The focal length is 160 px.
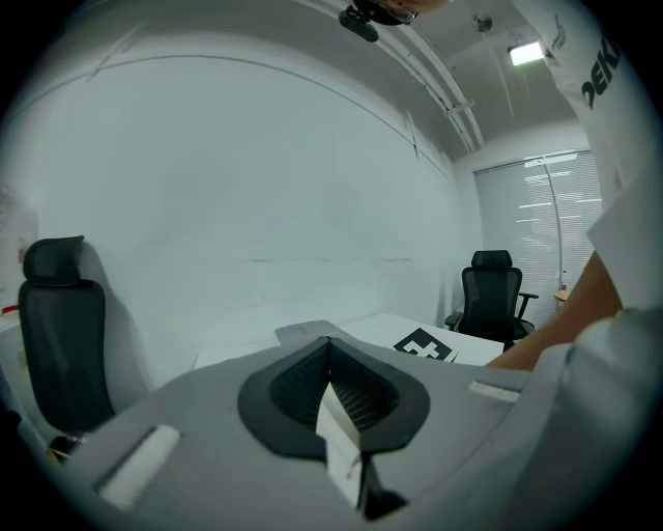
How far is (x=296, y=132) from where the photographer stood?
0.602 m

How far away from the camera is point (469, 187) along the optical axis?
68.03 inches

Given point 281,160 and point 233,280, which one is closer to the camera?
point 233,280

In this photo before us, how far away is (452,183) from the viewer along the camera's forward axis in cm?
173.4

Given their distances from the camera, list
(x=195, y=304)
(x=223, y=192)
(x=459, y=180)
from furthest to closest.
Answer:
(x=459, y=180), (x=223, y=192), (x=195, y=304)

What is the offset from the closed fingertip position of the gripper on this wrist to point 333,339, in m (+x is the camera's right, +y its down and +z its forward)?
(-0.007, -0.001, -0.009)

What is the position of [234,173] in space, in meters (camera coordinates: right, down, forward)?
(-0.361, -0.334, 0.482)

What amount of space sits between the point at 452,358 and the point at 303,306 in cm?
55.7

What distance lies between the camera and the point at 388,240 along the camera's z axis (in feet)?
2.996

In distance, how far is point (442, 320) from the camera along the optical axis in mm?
1447

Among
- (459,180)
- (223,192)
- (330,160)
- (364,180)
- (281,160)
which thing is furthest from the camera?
(459,180)

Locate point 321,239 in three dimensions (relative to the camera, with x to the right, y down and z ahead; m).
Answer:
(-0.043, -0.106, 0.676)

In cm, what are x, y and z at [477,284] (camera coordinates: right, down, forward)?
(129.4, 19.2, 108.9)

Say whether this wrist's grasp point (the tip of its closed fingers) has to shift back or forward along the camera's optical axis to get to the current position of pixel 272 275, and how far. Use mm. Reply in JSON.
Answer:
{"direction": "forward", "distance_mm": 456}

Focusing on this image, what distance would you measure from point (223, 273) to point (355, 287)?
1.918 feet

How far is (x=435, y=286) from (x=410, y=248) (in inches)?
22.69

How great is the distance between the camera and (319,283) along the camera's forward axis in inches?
26.25

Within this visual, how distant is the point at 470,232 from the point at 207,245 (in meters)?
2.789

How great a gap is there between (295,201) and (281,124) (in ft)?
1.289

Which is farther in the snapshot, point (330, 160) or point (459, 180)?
point (459, 180)

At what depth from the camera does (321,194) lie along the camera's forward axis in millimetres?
675

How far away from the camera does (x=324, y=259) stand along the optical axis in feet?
2.237

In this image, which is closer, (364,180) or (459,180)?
(364,180)

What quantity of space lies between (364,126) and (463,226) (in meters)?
2.030

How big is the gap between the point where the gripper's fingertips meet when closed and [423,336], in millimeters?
134

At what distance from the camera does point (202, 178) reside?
1.380 feet

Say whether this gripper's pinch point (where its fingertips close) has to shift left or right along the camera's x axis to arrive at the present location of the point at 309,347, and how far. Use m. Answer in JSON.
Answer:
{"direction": "left", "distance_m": 0.022}
